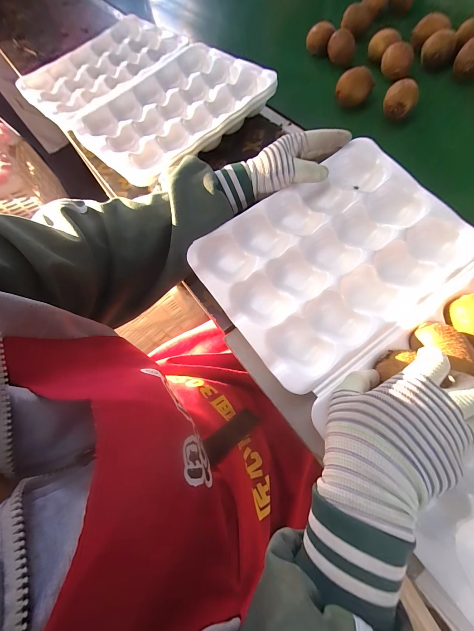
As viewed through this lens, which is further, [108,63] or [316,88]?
[316,88]

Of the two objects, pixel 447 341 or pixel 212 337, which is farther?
pixel 212 337

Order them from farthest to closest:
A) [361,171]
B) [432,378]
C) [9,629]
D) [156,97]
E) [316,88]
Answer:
1. [316,88]
2. [156,97]
3. [361,171]
4. [432,378]
5. [9,629]

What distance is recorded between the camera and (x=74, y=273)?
24.1 cm

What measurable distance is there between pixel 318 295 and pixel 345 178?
0.18 meters

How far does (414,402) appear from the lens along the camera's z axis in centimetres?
18.8

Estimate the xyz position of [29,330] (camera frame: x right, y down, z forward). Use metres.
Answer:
(-0.161, 0.012, 0.205)

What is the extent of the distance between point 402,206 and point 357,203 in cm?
5.6

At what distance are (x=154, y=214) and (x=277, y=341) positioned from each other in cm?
20.4

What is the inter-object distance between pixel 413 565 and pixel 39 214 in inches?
18.96

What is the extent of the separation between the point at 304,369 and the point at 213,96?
46.8 cm

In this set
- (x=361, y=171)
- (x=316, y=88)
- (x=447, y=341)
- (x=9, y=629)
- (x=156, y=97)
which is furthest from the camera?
(x=316, y=88)

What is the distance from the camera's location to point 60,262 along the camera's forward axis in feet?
0.76

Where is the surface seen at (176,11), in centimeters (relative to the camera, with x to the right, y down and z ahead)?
(-12.7, -63.5, 55.0)

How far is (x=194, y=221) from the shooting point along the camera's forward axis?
0.32 metres

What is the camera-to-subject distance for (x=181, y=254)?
1.030 ft

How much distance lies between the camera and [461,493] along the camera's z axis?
22.4cm

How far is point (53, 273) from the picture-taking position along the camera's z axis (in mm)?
226

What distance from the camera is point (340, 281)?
0.31m

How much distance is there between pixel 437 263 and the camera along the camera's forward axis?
308 millimetres

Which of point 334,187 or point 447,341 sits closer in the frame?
point 447,341

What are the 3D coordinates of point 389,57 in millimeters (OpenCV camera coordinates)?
(275, -465, 475)

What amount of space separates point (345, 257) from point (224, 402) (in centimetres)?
27.6
